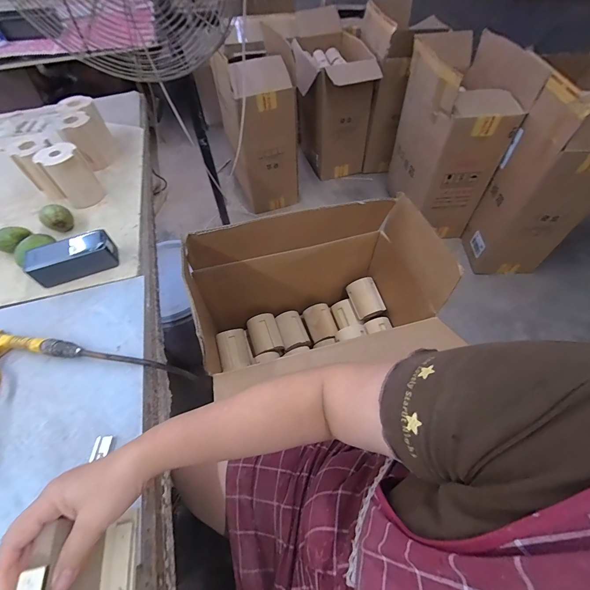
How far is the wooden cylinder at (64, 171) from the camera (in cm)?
63.5
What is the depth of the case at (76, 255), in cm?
54.1
